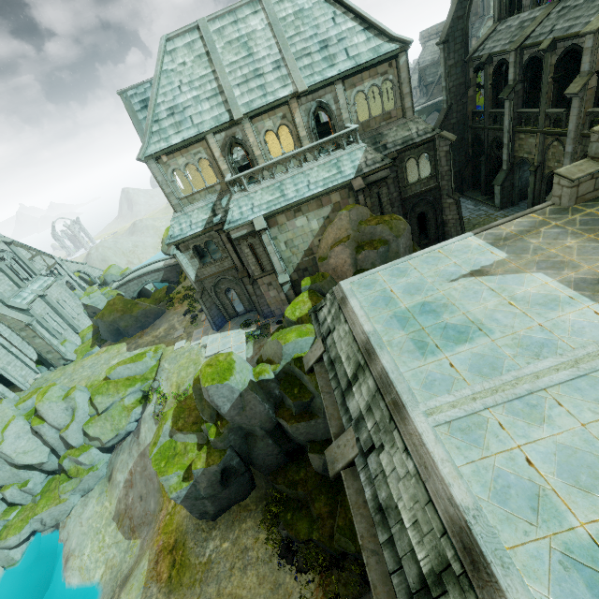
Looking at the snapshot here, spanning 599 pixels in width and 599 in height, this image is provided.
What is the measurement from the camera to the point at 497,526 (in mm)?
3967

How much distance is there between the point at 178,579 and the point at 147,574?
2.36 meters

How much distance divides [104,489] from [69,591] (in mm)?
6245

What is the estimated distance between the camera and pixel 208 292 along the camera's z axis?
25.1 meters

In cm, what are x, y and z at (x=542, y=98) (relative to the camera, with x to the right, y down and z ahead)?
(1716, -1418, 2116)

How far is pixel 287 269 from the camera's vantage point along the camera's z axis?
2259cm

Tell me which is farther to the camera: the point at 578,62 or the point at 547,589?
the point at 578,62

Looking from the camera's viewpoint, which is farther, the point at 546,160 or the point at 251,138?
the point at 546,160

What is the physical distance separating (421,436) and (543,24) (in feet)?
98.5

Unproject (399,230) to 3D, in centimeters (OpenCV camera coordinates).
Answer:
(613, -423, 1841)

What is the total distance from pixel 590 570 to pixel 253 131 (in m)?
23.1

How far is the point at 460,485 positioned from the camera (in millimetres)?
4418

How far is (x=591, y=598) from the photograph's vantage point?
3264 mm

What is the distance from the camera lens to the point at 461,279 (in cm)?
796

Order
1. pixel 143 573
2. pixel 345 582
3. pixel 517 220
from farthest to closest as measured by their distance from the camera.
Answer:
pixel 143 573
pixel 345 582
pixel 517 220

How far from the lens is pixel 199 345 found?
2553cm

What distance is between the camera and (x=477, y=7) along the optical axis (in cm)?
4862

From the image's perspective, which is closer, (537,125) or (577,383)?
(577,383)

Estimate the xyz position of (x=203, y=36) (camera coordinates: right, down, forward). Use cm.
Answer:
(-639, -1754, 1994)

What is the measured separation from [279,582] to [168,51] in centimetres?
3189

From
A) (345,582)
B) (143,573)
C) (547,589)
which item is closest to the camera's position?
(547,589)

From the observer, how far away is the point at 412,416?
5.47m

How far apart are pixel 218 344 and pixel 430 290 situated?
19984 millimetres
